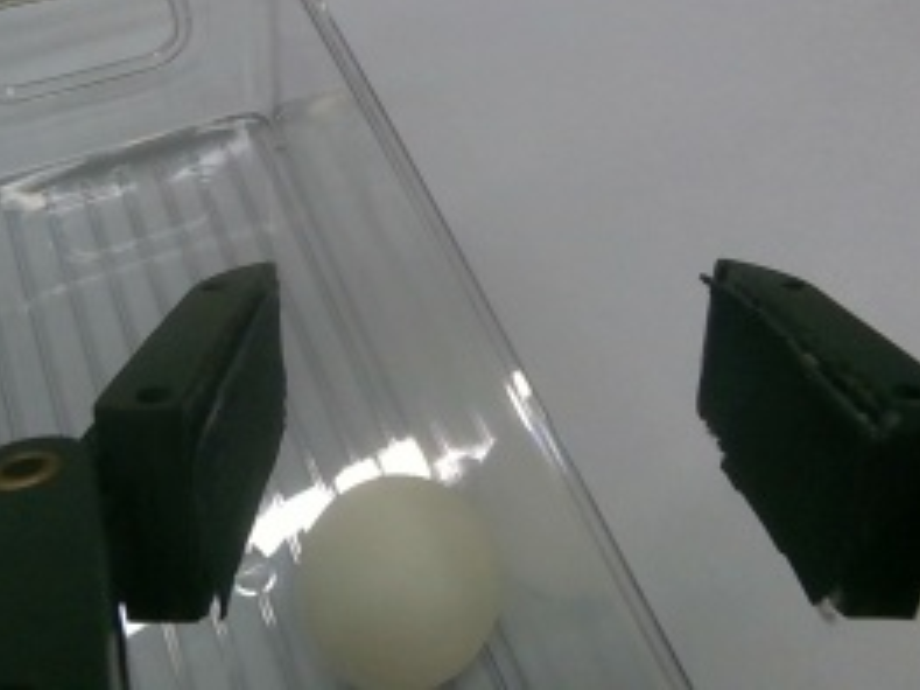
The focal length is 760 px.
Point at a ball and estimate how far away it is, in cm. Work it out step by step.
Position in the image: (400, 569)
Endpoints: (295, 583), (501, 583)
Span in pixels = 501 - 295 = 206 px
Actual span ≈ 4.4 cm
Depth = focal length · actual span / span in pixels = 760 · 4.4 / 206 = 16.2 cm
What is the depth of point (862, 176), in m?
0.25
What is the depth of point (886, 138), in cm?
25.6
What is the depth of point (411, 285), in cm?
21.0
